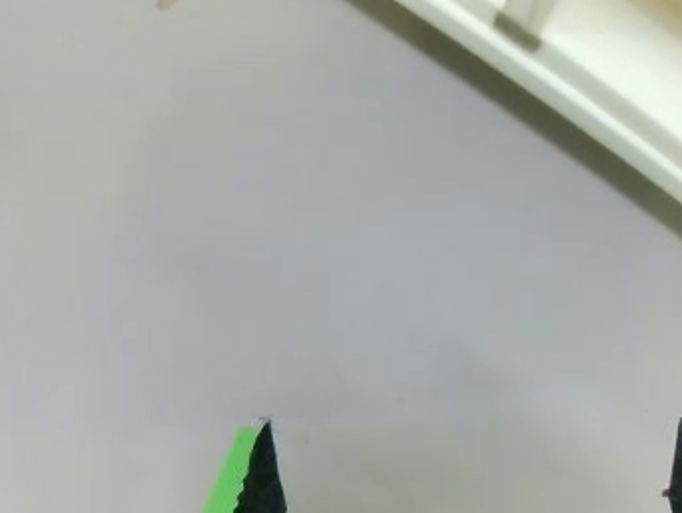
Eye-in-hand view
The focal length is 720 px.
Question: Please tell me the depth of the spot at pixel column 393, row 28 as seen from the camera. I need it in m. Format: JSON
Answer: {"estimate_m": 0.333}

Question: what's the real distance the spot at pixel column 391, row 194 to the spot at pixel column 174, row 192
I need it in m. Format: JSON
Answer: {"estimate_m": 0.097}

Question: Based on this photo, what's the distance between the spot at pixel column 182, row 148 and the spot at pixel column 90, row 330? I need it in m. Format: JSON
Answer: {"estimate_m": 0.090}

